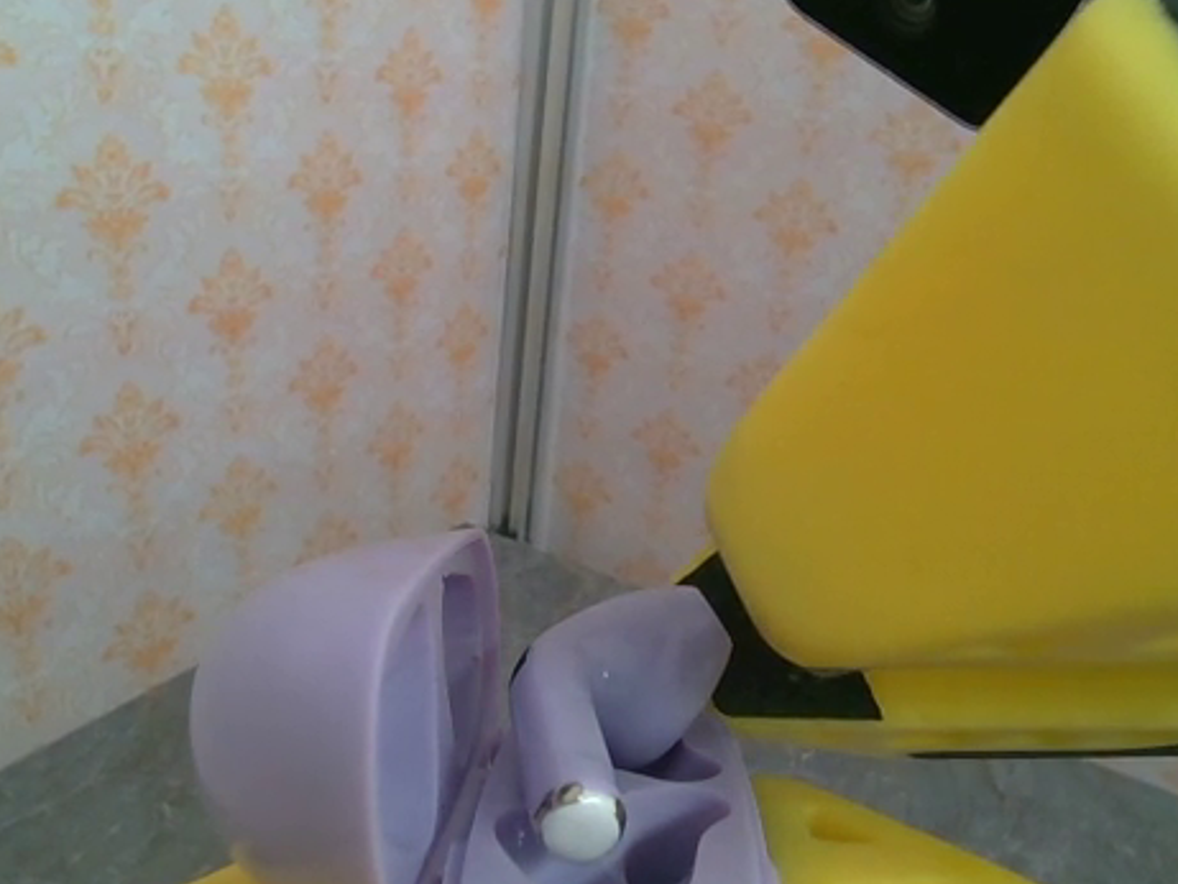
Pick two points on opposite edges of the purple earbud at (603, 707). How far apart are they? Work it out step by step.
True size ≈ 1.4 cm
Opposite edges: (527, 658), (668, 750)
Apparent size = √((668 − 527)² + (750 − 658)²) = 168 px
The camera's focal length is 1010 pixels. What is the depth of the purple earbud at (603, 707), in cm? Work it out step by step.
Distance from the camera = focal length × true size / apparent size = 1010 × 1.4 / 168 = 8.4 cm
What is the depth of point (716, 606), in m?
0.10
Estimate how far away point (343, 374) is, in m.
0.66
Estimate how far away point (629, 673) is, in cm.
8.1
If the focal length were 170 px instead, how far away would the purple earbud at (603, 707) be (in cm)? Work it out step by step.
Distance from the camera = focal length × true size / apparent size = 170 × 1.4 / 168 = 1.4 cm
